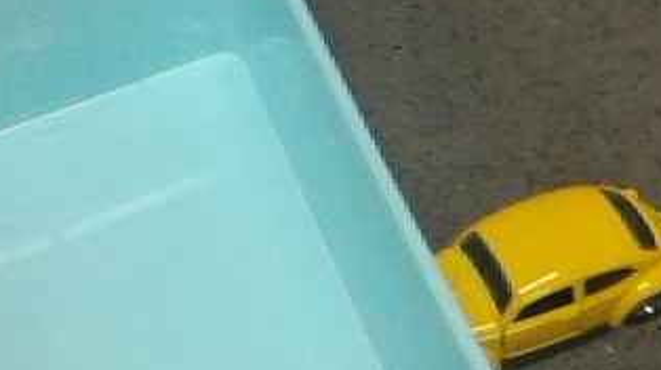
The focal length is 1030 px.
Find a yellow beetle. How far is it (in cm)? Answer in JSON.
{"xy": [579, 259], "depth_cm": 31.9}
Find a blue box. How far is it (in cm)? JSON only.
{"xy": [28, 154], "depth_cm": 42.2}
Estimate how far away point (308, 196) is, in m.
0.39
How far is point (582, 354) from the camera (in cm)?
34.2
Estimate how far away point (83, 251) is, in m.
0.39
